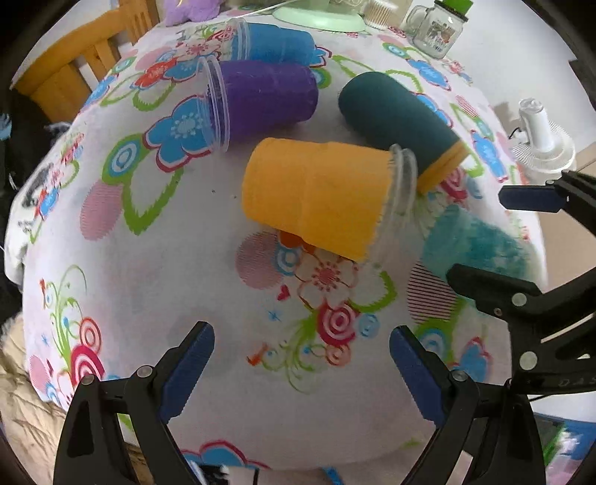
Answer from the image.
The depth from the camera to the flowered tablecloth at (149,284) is 135 mm.
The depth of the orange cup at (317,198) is 101 mm.
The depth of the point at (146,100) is 163 mm.
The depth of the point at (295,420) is 130 mm.
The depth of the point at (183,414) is 120 mm.
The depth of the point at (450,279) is 105 mm.
